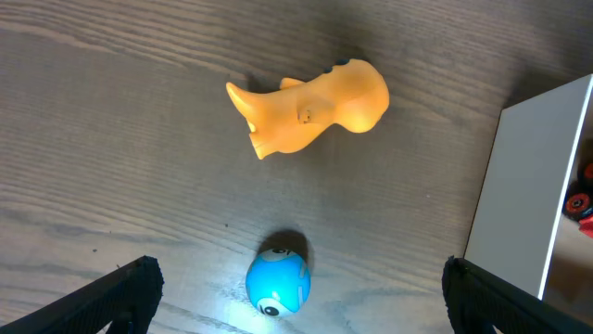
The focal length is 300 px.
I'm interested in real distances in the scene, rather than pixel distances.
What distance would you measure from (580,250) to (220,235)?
0.382 metres

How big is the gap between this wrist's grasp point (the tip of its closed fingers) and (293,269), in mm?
174

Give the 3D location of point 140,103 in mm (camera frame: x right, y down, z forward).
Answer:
(-170, -69, 321)

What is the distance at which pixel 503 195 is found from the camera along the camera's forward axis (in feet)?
0.901

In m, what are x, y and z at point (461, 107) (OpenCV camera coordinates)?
(0.179, -0.066, 0.329)

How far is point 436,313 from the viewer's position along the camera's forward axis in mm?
309

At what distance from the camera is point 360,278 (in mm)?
310

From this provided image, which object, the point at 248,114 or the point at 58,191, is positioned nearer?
the point at 248,114

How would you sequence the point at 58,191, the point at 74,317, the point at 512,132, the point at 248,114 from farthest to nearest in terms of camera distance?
1. the point at 58,191
2. the point at 512,132
3. the point at 248,114
4. the point at 74,317

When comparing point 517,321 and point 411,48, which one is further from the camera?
point 411,48

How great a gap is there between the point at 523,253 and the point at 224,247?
265 mm

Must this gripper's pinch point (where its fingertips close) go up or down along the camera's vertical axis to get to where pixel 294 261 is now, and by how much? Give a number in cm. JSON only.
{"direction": "down", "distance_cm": 4.9}

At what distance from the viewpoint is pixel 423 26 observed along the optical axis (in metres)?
0.336

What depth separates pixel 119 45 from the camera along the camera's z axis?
0.326 metres

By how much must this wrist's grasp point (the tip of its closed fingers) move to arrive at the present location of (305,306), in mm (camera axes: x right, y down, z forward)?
(8, 108, 211)

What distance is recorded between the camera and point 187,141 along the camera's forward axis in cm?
31.8

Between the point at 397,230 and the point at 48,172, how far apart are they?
370mm

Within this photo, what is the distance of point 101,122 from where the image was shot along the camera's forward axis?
318mm

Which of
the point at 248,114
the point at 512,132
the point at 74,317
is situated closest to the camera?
the point at 74,317

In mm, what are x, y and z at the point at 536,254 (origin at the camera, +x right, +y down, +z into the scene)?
(178, 65, 224)

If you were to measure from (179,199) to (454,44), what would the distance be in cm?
34.6

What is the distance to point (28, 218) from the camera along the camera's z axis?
0.307 metres

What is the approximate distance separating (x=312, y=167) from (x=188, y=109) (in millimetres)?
147

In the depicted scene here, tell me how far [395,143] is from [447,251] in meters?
0.126

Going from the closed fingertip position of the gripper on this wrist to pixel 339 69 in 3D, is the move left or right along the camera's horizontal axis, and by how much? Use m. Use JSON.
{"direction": "right", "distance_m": 0.038}

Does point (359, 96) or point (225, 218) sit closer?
point (359, 96)

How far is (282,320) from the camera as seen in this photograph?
0.305 meters
